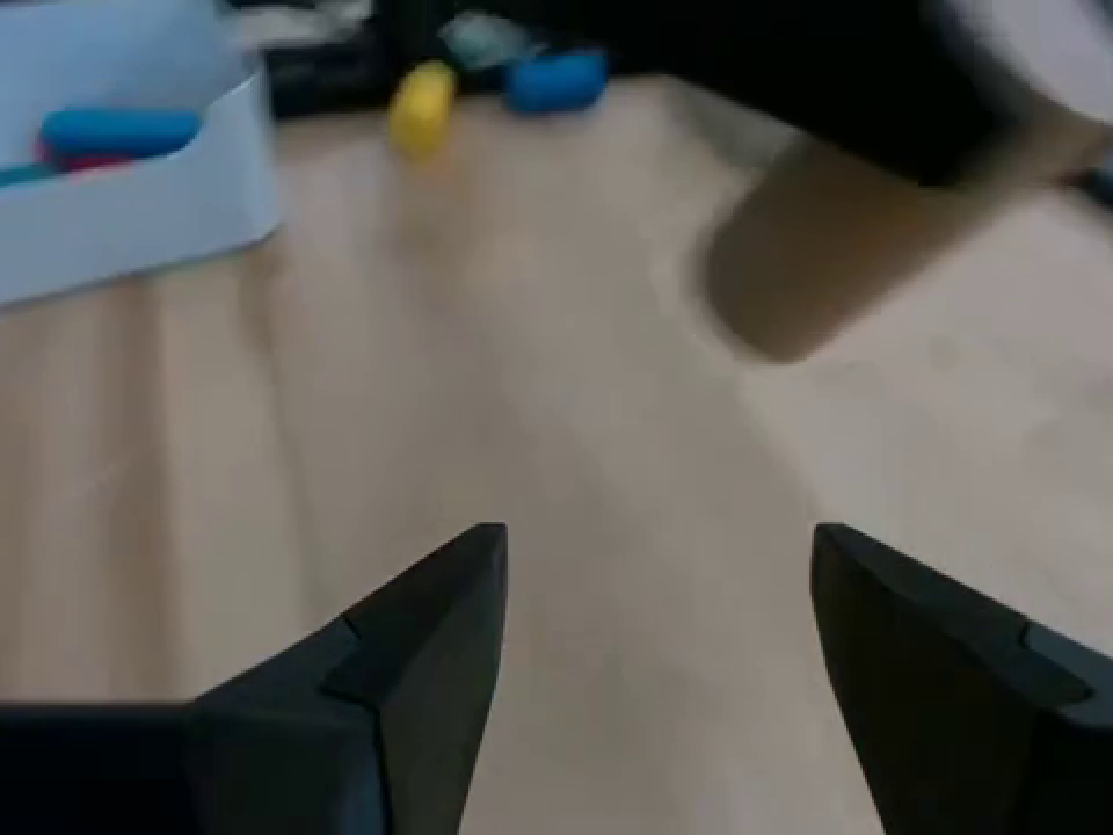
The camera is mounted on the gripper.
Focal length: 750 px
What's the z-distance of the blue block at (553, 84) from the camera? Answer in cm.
About 49.2 centimetres.
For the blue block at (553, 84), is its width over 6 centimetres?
No
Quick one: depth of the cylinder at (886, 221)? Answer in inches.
Its depth is about 4.0 inches.
